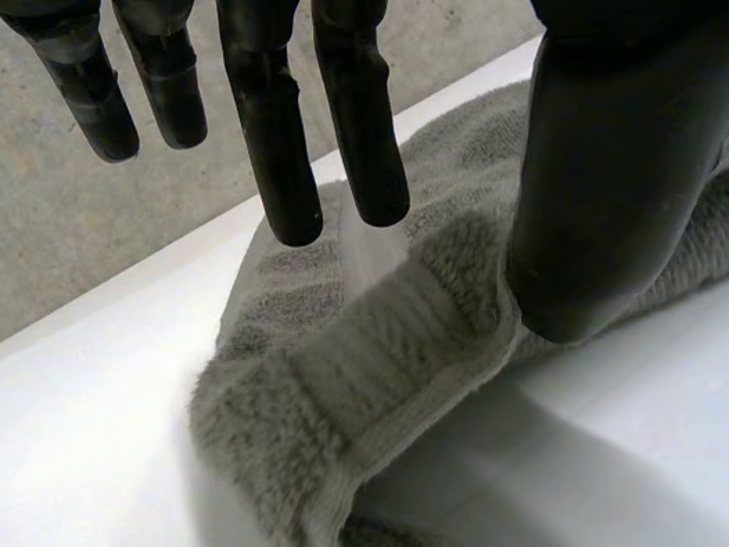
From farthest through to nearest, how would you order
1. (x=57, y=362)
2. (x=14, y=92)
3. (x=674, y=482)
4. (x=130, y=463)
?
(x=14, y=92) → (x=57, y=362) → (x=130, y=463) → (x=674, y=482)

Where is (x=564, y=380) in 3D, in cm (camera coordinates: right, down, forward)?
(5.7, 3.0, 15.5)

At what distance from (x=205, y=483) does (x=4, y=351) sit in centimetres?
43.4

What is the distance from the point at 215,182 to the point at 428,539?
54.8 centimetres

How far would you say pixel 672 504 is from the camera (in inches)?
4.41

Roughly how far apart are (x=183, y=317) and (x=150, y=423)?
11.6cm

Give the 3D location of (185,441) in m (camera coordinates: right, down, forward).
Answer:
(-0.072, 0.068, 0.213)

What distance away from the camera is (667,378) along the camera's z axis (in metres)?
0.141

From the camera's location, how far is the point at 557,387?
0.154 metres

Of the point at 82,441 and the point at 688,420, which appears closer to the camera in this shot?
the point at 688,420

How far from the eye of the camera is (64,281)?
56.9 centimetres

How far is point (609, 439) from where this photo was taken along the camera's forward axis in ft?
0.433

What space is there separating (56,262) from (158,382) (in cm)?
37.2

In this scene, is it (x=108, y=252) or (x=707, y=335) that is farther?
(x=108, y=252)

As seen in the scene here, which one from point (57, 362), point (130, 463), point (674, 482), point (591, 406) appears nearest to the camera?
point (674, 482)

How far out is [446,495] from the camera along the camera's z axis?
0.137m

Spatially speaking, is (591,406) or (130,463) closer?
(591,406)

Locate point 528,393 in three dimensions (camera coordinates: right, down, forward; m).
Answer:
(0.047, 0.035, 0.156)

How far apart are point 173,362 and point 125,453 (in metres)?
0.070

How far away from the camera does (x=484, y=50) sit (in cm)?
72.6

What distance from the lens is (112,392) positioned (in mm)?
286

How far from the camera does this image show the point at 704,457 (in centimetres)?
11.7
